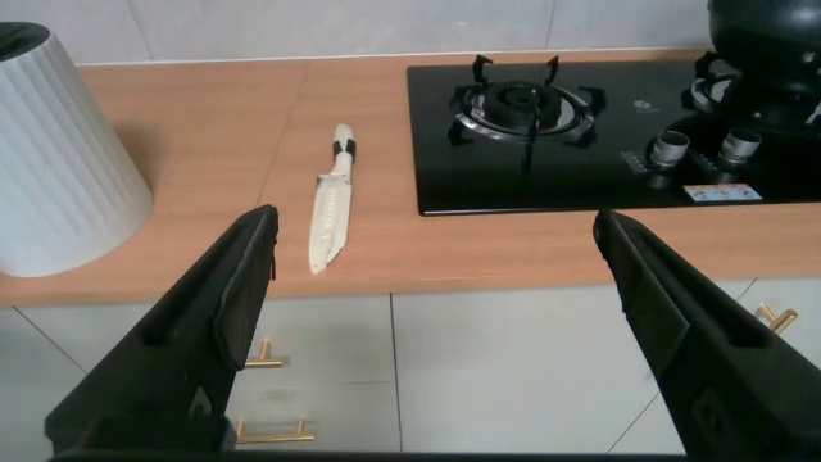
Prompt: Please work out how wide the knife is.
Response: 4.2 cm

Prompt: If you measured from the camera, would the knife or the holder be closer?
Response: the holder

Prompt: For the log: distance between the knife and the holder?
Response: 24.7 cm

